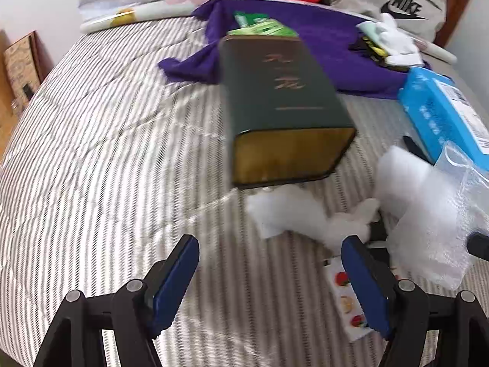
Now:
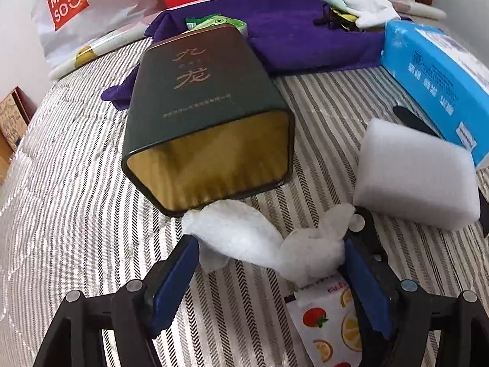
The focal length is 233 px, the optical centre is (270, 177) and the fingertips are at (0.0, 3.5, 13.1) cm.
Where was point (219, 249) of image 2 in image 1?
[280, 221]
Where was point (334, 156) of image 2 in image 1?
[359, 164]
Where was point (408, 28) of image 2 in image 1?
[428, 77]
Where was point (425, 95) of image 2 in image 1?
[428, 132]
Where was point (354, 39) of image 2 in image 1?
[384, 75]
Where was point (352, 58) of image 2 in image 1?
[378, 89]
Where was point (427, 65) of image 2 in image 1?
[436, 111]
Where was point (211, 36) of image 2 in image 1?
[291, 47]
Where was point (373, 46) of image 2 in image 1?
[396, 84]
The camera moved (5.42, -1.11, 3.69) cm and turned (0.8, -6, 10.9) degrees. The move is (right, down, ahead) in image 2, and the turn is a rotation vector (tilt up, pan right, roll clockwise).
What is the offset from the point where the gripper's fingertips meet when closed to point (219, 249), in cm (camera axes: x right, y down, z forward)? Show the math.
Same point in image 1: (280, 221)
Lens distortion: small
Corrected for the turn = (280, 221) rotated by (-0.8, 6, -10.9) degrees = (313, 220)
Shift in x = 313 - 219 = 94 px
Pixels from centre = 313 - 270 = 43 px
Depth = (focal length × move right - pixels from centre × move ahead) / shift = (233 × 5.42 - 43 × 3.69) / 94 = (1262.86 - 158.67) / 94 = 1104.19 / 94 = 11.7 cm
Right of the camera ≈ -2.7 cm
Down from the camera ≈ 3.8 cm
Offset = (right, down, depth) - fingertips = (-2.7, 3.8, 11.7) - (0.0, 3.5, 13.1) = (-2.7, 0.3, -1.4) cm
Would the fingertips close on that exact spot? maybe
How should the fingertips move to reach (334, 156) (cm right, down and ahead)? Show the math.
Same point in image 1: (359, 164)
Lens distortion: too large to triangulate
Depth by eye ≈ 15.4 cm
Right of the camera = (x - centre x) × depth / focal length = (334 - 270) × 15.4 / 233 = 4.2 cm
Down from the camera = (y - centre y) × depth / focal length = (156 - 177) × 15.4 / 233 = -1.4 cm
Offset = (right, down, depth) - fingertips = (4.2, -1.4, 15.4) - (0.0, 3.5, 13.1) = (4.2, -4.9, 2.3) cm
Would the fingertips close on that exact spot? no
